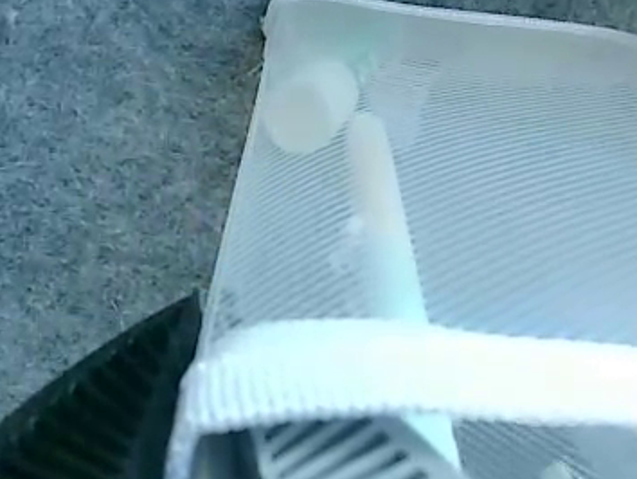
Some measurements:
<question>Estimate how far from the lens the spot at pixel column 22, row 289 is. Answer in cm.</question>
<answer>About 26.5 cm from the camera.</answer>
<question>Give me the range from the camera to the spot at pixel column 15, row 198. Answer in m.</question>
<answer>0.263 m.</answer>
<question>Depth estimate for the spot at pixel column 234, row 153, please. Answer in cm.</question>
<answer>28.1 cm.</answer>
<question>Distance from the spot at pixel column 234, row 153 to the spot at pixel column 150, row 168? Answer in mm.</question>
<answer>It's about 30 mm.</answer>
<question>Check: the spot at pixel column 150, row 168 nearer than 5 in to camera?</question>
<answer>No.</answer>
